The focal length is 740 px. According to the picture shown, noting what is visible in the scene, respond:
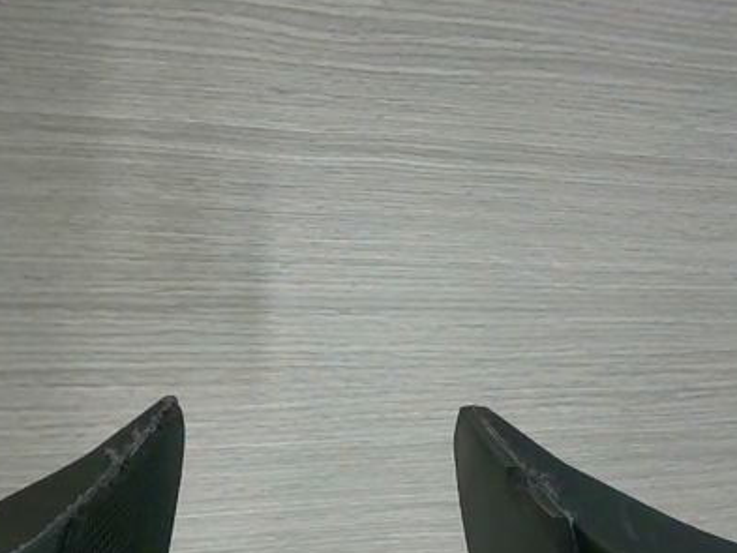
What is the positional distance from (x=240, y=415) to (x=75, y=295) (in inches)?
3.15

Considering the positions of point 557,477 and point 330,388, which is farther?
point 330,388

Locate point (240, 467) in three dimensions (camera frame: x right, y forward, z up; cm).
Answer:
(-5.3, 29.9, -7.9)

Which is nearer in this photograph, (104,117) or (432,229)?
(104,117)

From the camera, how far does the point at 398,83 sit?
303 millimetres

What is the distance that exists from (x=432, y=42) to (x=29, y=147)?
0.528 ft

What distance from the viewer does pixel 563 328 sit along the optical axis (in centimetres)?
33.7

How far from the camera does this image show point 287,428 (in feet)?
0.994

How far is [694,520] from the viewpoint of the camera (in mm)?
371

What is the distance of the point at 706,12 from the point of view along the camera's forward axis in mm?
341

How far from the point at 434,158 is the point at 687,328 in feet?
0.504

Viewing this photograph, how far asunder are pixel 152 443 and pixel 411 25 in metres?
0.230

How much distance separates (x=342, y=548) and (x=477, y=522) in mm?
206

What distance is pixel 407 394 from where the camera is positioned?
318 mm

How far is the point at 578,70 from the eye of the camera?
1.068 feet

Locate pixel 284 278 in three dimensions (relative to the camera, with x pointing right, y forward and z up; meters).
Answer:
(-0.034, 0.296, -0.001)

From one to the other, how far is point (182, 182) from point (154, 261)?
32 mm

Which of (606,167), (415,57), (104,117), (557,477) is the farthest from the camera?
(606,167)

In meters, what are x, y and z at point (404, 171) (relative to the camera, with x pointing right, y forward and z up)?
(0.014, 0.307, 0.043)

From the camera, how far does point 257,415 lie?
299 millimetres

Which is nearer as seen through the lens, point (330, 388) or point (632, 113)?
point (330, 388)

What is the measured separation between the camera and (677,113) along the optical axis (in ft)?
1.125

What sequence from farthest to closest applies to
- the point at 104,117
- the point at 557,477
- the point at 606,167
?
the point at 606,167 > the point at 104,117 > the point at 557,477
